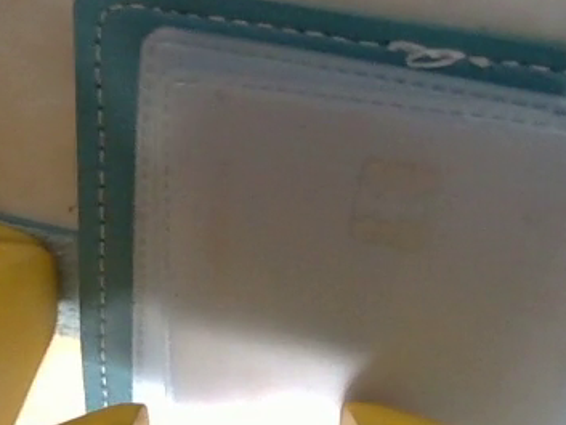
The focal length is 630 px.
What's the camera's distance to the point at (550, 108)? 7.3 centimeters
I'd like the distance from the camera to the point at (159, 140). 8.6 centimeters
what depth is the point at (367, 278) at 8.7 centimeters
the depth at the point at (157, 194)? 9.0 centimeters
Quick one: depth of the point at (199, 151)? 8.5 centimeters
So how far away from us is the point at (132, 345) in this picture? 10.4 centimeters
How far from the camera would you say the point at (194, 119) is? 8.3 centimeters
